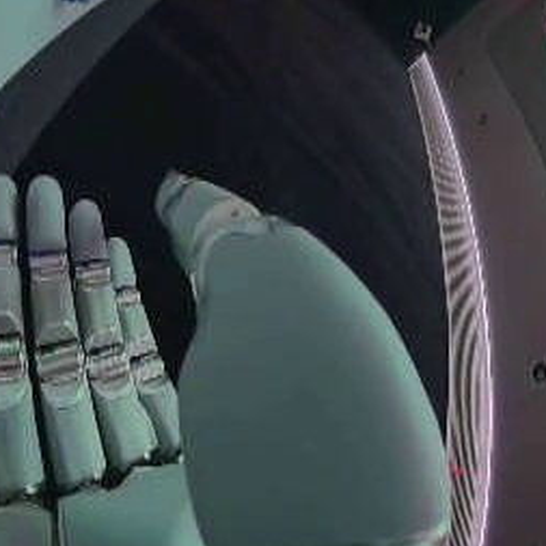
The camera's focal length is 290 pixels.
* **distance camera to point (31, 20):** 12 cm
* **camera depth of point (421, 290):** 155 cm
* **point (432, 331) → point (421, 290) length:** 20 cm
